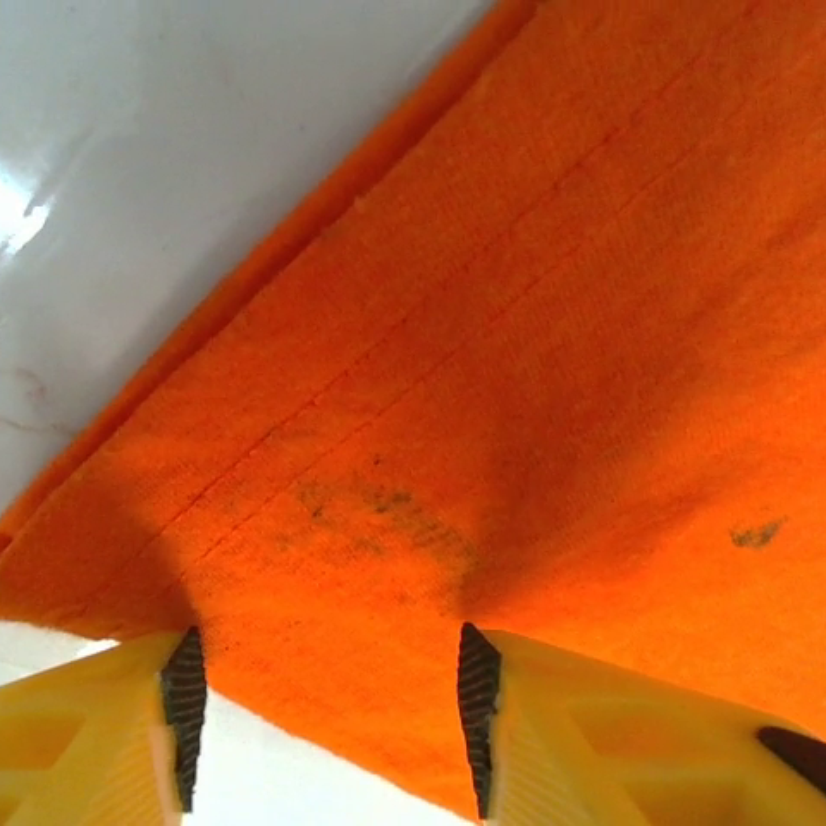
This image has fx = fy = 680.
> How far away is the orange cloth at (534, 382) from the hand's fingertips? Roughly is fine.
Roughly 5 centimetres.
